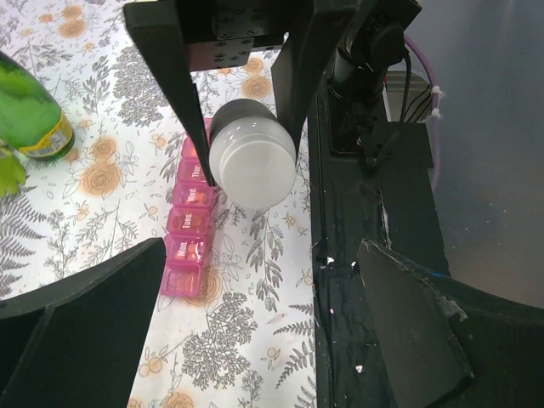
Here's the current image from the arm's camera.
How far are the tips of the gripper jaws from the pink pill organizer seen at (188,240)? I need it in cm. About 18.0 cm.
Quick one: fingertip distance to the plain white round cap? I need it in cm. About 4.8 cm.
